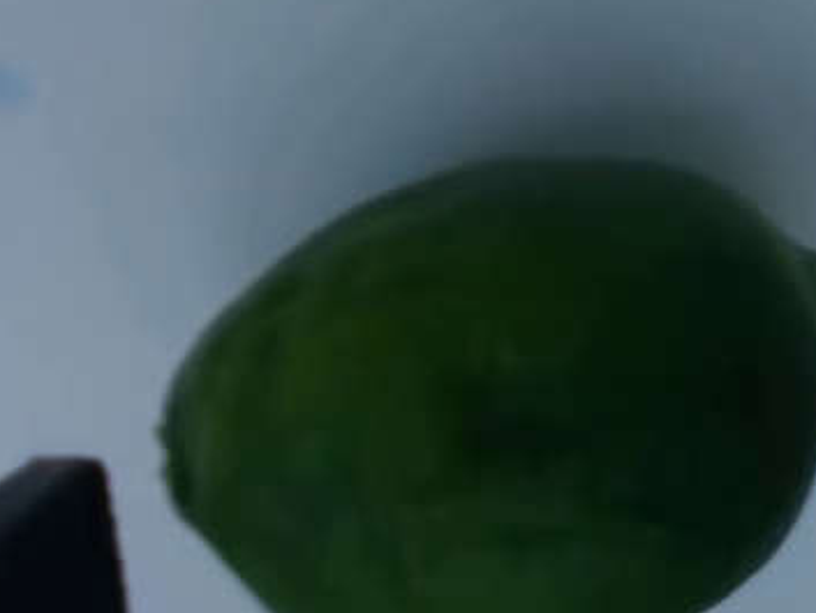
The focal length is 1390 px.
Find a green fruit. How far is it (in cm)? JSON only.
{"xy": [507, 410], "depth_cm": 16.0}
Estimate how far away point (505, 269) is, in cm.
16.7
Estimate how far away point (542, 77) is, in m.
0.210
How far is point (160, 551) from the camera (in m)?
0.220
